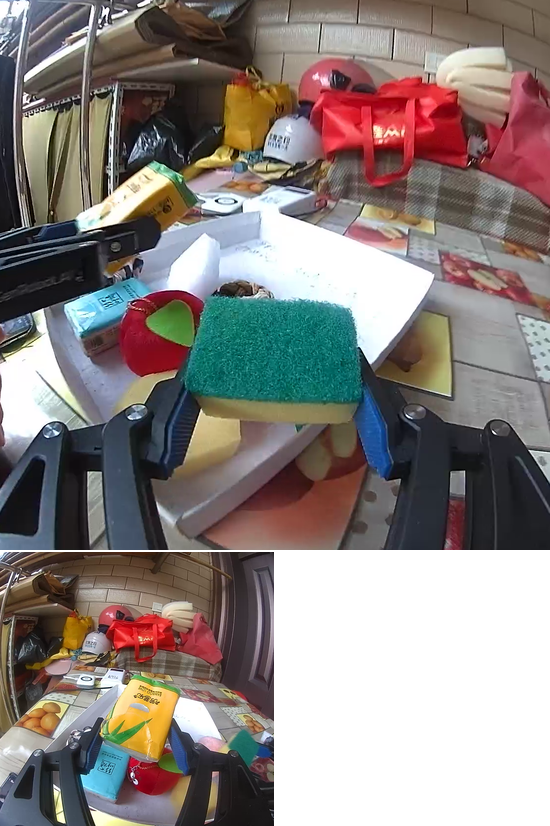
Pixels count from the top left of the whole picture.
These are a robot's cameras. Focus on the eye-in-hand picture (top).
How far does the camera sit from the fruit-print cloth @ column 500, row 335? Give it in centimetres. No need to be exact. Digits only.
26
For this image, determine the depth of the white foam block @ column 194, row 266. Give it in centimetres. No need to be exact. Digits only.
25
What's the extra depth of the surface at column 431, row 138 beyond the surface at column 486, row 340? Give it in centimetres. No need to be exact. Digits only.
34
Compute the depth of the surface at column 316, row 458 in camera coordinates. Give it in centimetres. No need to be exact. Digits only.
15
